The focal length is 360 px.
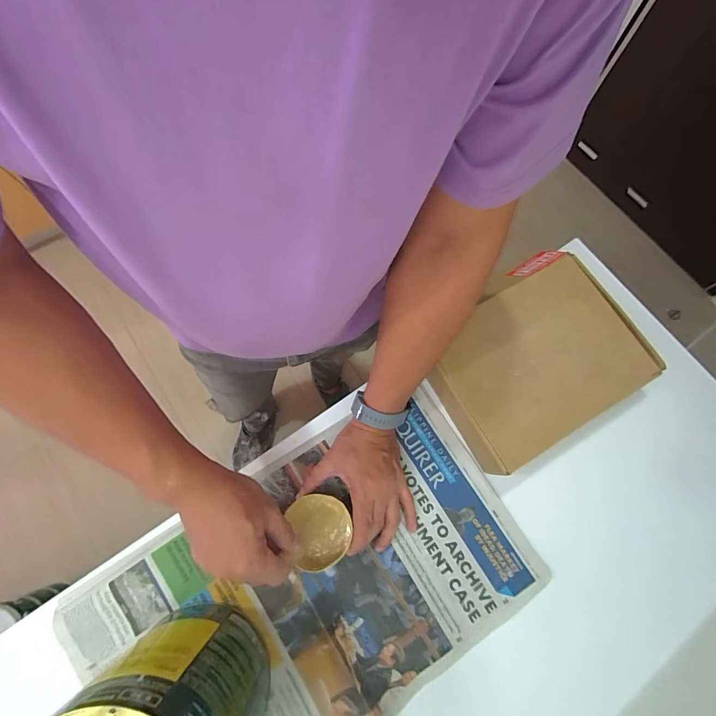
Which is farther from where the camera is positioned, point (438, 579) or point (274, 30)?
point (438, 579)

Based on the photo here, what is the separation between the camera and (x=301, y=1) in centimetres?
14.3

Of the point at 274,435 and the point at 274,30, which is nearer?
the point at 274,30

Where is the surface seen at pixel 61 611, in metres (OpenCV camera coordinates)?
(-0.345, 0.297, 0.433)

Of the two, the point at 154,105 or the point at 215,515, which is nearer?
the point at 154,105

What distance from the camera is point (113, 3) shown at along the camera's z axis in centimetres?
13.6

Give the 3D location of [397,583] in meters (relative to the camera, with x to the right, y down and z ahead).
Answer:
(0.051, 0.279, 0.446)

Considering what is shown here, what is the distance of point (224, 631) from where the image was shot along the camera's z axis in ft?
1.265

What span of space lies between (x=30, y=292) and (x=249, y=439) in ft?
3.052

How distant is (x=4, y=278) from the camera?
276mm

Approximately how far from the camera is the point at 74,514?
1161 mm

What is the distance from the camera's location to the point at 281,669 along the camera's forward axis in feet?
1.382

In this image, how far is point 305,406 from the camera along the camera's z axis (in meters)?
1.305

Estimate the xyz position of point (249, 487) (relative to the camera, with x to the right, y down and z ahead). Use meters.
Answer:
(-0.106, 0.129, 0.361)

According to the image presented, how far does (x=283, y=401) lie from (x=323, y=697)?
94.0cm

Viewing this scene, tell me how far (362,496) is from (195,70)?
0.395 meters

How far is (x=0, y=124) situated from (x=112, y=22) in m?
0.069

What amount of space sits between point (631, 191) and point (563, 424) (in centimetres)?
151.4

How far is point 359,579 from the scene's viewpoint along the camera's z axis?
0.451 metres

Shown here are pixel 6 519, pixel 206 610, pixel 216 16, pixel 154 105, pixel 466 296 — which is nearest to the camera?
pixel 216 16

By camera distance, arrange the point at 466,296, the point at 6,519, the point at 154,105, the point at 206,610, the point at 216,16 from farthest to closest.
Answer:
1. the point at 6,519
2. the point at 206,610
3. the point at 466,296
4. the point at 154,105
5. the point at 216,16

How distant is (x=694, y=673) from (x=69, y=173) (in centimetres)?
80.6

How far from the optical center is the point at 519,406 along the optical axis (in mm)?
439
